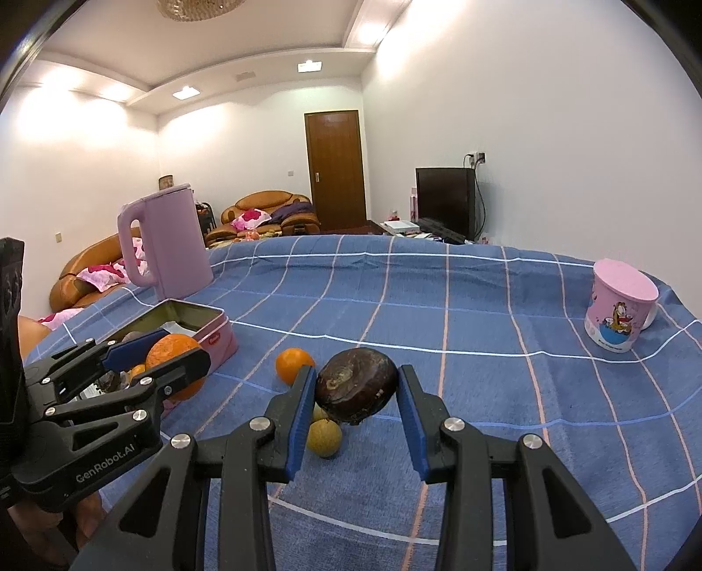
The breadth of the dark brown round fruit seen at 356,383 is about 3.5 centimeters.
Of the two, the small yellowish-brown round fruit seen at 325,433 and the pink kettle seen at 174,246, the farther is the pink kettle.
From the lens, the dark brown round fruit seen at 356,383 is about 10.7 centimeters away.
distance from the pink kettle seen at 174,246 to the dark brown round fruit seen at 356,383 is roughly 48.6 centimeters
